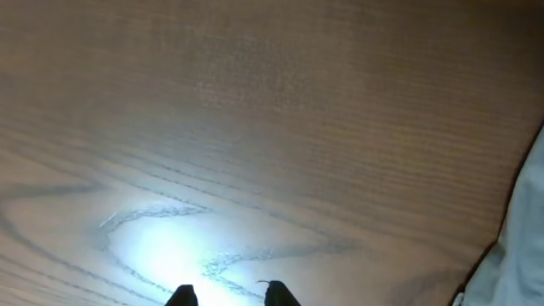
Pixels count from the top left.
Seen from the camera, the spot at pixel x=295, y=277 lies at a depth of 29.3 cm.
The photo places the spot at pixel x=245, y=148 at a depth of 28.6 cm.
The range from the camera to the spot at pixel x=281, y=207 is 28.9 cm.
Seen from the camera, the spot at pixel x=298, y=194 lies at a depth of 28.8 cm.
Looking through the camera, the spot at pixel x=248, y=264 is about 29.3 cm away.
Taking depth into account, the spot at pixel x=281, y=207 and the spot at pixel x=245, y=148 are 5.1 cm apart.
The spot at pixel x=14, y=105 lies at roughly 28.6 cm from the camera.
